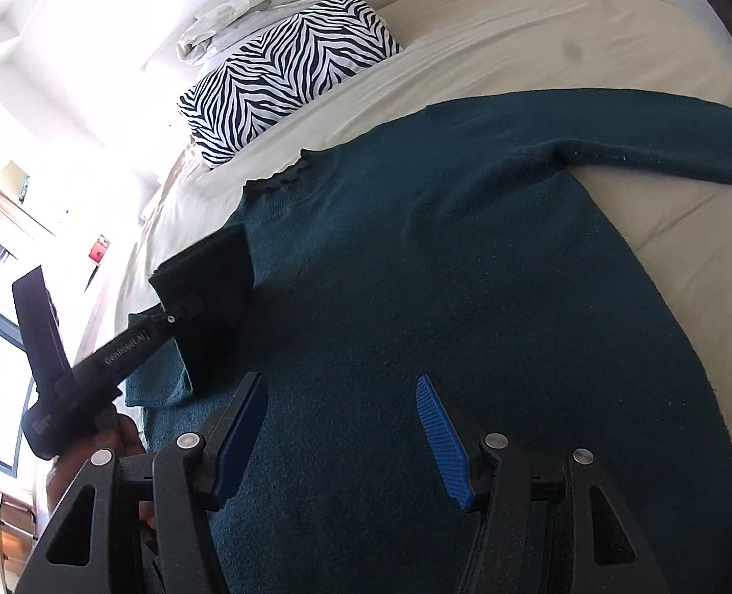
Judging by eye, point (194, 107) is sixty-four centimetres from the camera.
Measured from the camera, the dark green sweater located at (453, 286) is nineteen centimetres away.
Of point (454, 353) and point (149, 492), the one nearer the lens is point (149, 492).
Comparing point (237, 418) with point (375, 383), the object at greater depth is point (375, 383).
Of point (479, 487) and point (583, 251), nearest the camera position is point (479, 487).
